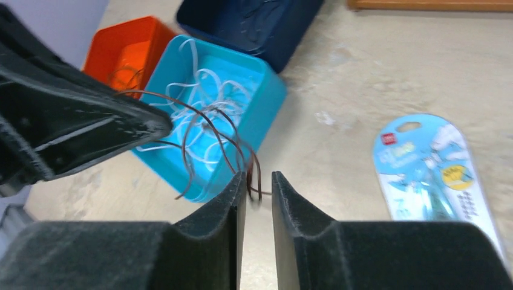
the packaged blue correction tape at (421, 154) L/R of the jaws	right
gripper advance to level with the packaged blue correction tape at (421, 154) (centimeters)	7
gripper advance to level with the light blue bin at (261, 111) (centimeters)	14
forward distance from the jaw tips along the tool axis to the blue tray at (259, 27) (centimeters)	30
